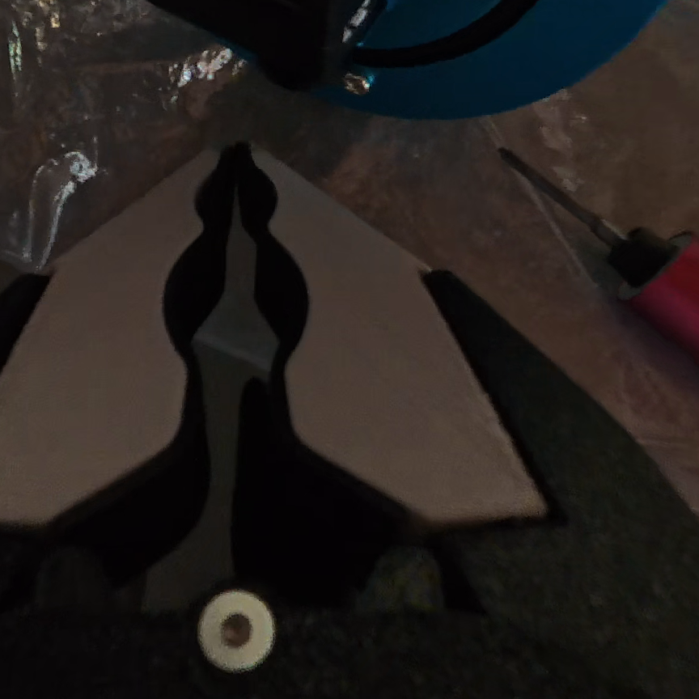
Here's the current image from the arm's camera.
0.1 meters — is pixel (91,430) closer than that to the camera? yes
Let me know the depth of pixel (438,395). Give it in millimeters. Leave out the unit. 82
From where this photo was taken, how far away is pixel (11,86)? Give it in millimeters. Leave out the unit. 149
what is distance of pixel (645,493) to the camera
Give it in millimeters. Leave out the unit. 76
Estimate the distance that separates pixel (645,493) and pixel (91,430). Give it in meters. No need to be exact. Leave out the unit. 0.06
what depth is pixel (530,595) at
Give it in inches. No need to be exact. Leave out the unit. 3
